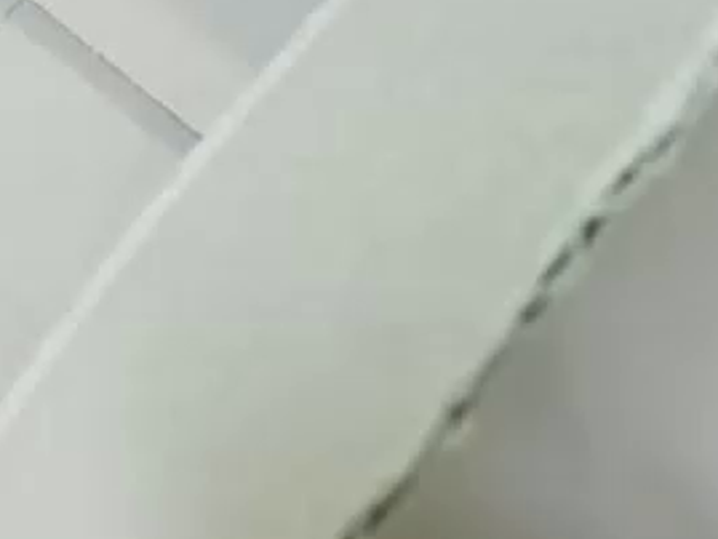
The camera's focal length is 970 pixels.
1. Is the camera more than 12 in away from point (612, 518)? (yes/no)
no
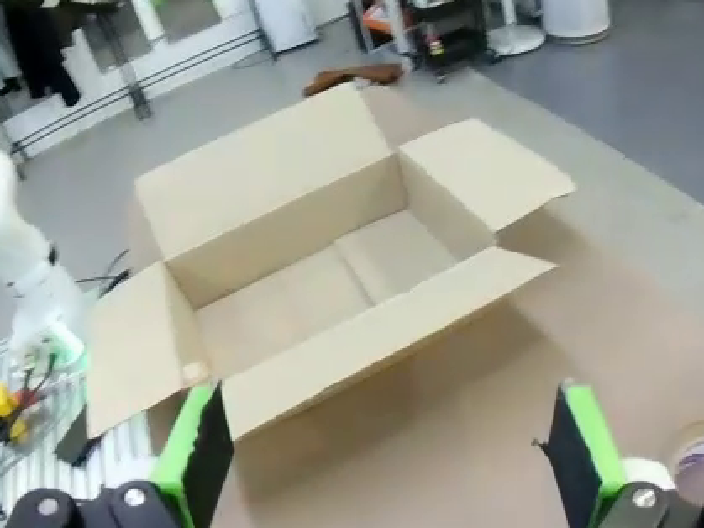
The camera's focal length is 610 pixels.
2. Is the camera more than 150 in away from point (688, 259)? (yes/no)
no
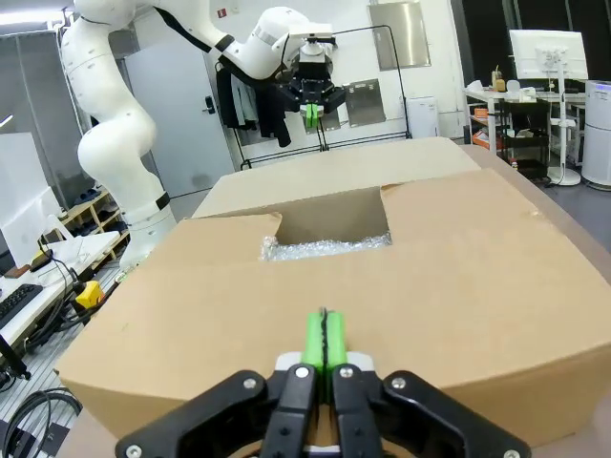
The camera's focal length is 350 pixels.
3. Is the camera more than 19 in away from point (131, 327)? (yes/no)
no
